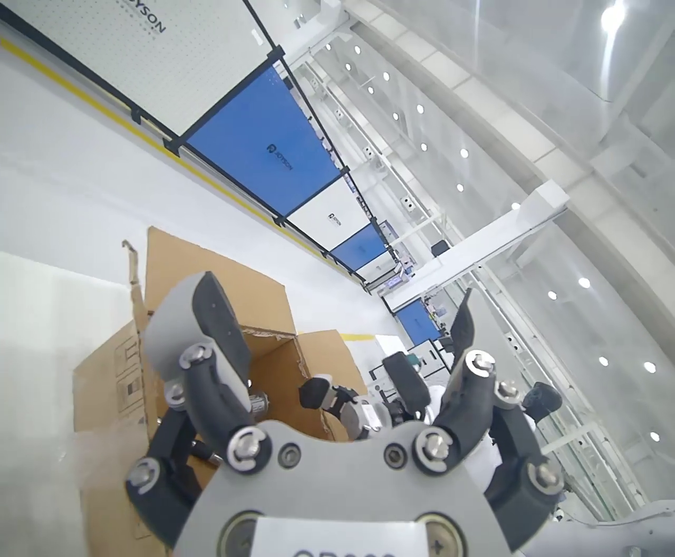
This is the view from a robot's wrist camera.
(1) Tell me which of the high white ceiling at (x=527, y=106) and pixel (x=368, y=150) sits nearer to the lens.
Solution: The high white ceiling at (x=527, y=106) is closest.
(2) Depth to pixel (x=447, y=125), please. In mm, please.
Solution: Around 8033 millimeters.
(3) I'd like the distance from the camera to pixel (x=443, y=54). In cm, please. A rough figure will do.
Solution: Depth: 714 centimeters.
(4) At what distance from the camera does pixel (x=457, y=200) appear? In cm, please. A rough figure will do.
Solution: It's 885 centimeters away.
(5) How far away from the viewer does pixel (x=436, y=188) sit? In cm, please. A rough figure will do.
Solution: 900 centimeters or so.
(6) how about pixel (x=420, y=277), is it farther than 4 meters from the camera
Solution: yes
